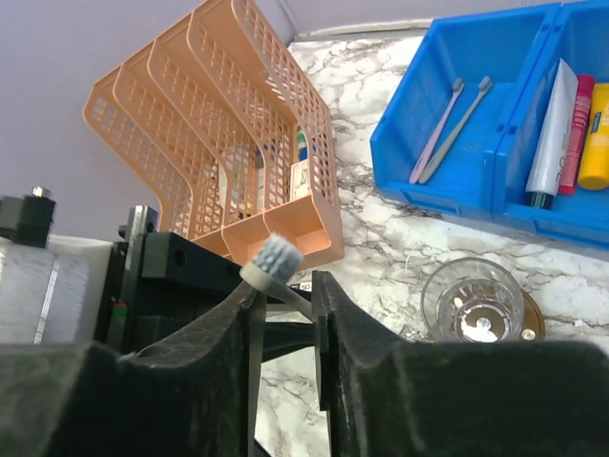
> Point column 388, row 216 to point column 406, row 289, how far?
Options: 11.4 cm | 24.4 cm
11.4 cm
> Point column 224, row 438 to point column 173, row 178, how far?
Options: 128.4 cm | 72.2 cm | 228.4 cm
72.2 cm
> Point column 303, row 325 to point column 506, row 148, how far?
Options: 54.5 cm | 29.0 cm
29.0 cm
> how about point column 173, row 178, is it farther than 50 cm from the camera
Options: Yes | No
Yes
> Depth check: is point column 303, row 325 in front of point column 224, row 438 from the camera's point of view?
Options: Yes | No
No
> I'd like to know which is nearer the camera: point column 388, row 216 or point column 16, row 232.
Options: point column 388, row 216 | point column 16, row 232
point column 16, row 232
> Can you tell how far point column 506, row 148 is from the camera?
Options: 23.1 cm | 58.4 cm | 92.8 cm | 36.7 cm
36.7 cm
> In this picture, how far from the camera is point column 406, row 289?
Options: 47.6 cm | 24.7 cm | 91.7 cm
47.6 cm
